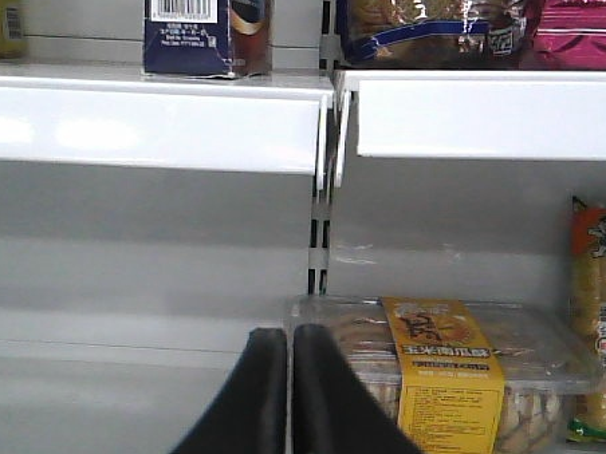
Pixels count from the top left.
The surface at 185,287 sits 64.7 cm from the camera.
The segment joining the surface at 185,287 and the surface at 459,415 has a length of 28.6 cm.
Between the surface at 459,415 and the surface at 502,209, the one lying at greater depth is the surface at 502,209.
From the camera's viewpoint, the farther of the surface at 91,269 and the surface at 148,38 is the surface at 91,269.
For the surface at 565,86 versus the surface at 440,170, closer to the camera is the surface at 565,86.
The surface at 565,86 and the surface at 148,38 are 18.1 cm apart.
